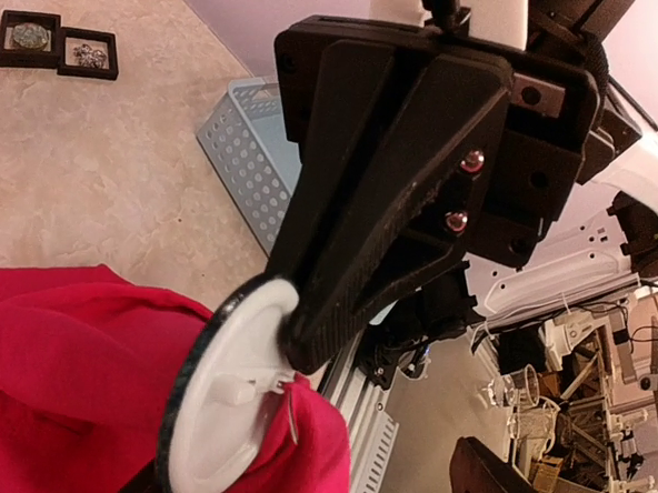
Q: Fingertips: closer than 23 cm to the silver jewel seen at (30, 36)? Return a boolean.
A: false
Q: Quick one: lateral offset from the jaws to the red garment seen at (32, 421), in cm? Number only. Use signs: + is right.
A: -19.7
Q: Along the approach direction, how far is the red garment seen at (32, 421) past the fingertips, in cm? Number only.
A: 7.8
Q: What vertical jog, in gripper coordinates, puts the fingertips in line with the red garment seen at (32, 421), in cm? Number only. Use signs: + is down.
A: 10.0
